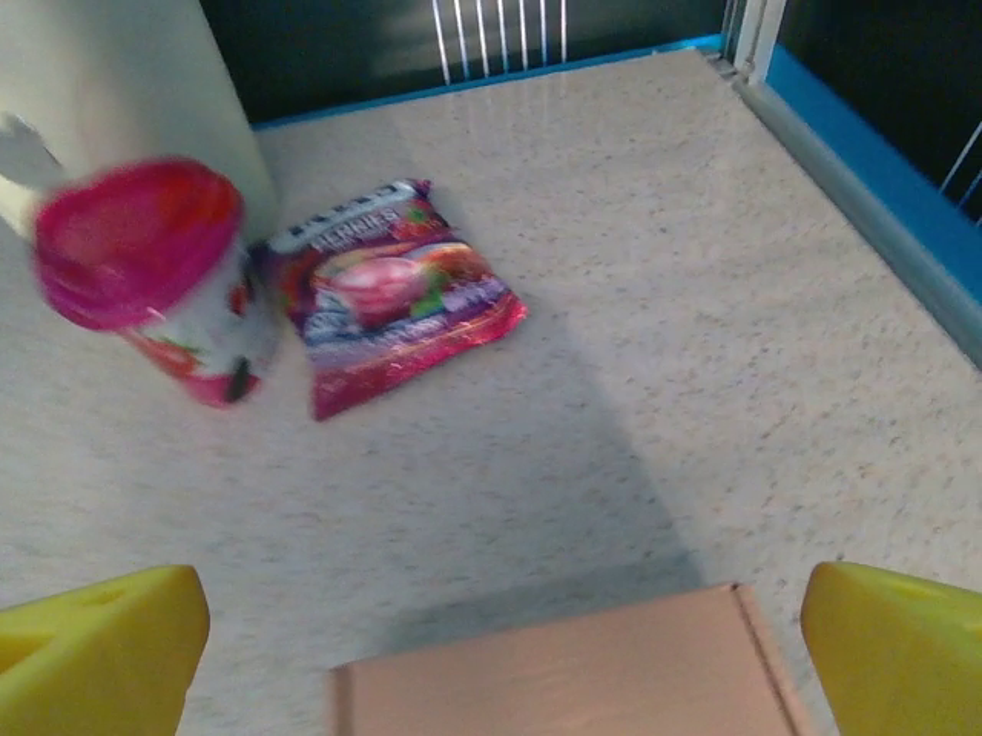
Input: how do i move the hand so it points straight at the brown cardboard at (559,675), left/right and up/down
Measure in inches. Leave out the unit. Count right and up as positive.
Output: 0.8, -4.3
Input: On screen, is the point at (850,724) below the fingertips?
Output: Yes.
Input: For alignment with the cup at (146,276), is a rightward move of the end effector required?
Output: No.
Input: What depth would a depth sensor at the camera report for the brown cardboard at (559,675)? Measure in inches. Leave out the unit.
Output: 7.9
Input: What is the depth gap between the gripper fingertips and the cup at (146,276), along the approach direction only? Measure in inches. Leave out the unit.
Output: 6.8
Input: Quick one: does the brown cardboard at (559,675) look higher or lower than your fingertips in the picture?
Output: Lower.
